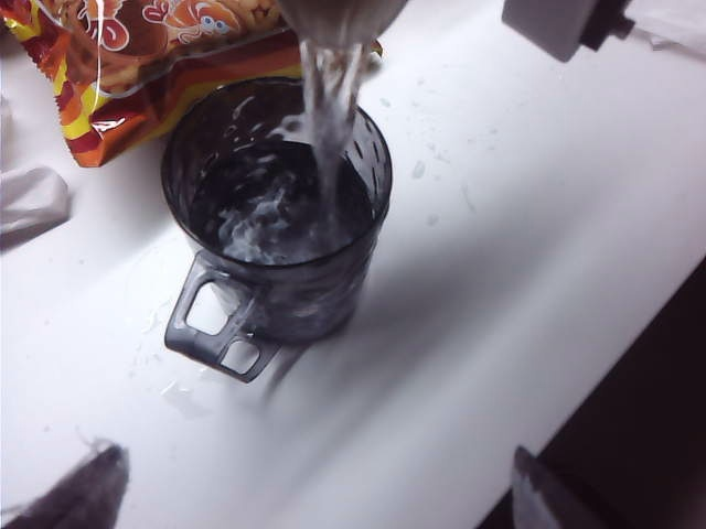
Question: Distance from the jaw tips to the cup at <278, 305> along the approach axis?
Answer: 0.087 m

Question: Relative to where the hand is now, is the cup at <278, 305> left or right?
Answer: left

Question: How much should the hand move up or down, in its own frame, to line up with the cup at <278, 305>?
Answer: down 0.022 m

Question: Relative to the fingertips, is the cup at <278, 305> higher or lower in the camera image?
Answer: higher

